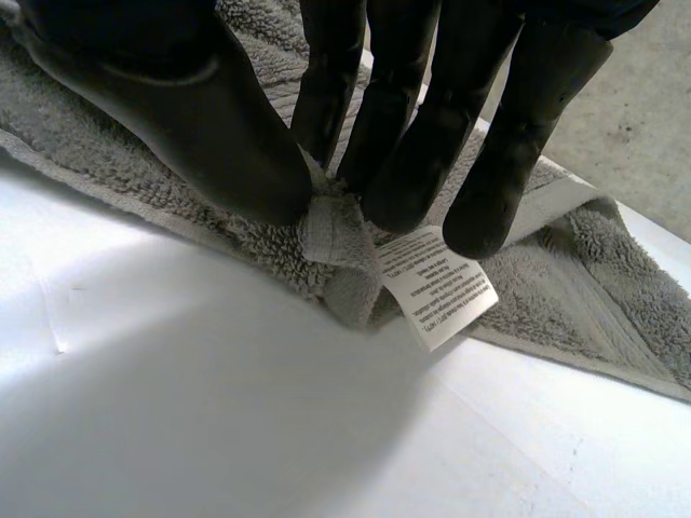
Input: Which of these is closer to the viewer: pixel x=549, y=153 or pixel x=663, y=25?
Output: pixel x=663, y=25
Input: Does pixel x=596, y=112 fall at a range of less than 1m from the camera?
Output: yes
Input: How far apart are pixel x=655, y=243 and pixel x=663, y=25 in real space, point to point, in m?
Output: 0.250m
